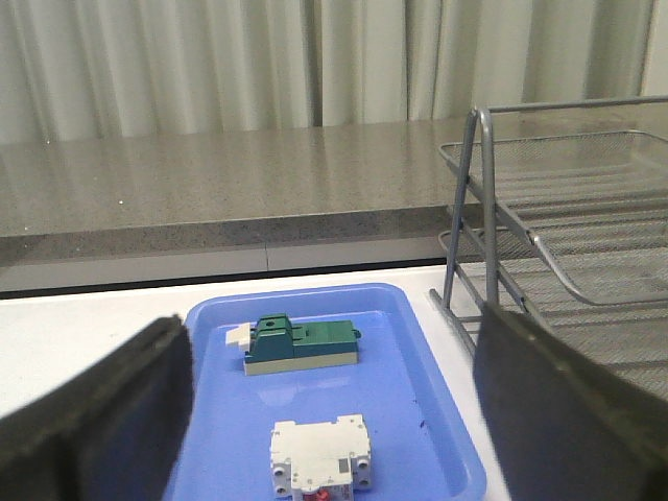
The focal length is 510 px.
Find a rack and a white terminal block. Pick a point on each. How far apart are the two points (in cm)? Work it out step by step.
Rack: at (559, 265), depth: about 37.5 cm
White terminal block: at (320, 459), depth: about 39.6 cm
Gap in the image plane: about 23.1 cm
Depth gap = 39.6 - 37.5 = 2.1 cm
Straight-line distance = sqrt(gap in the image plane^2 + depth gap^2) = sqrt(23.1^2 + 2.1^2) = 23.2 cm
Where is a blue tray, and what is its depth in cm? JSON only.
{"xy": [425, 458], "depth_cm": 43.6}
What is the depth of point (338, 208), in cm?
74.8
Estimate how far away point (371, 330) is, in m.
0.615
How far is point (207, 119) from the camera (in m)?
1.213
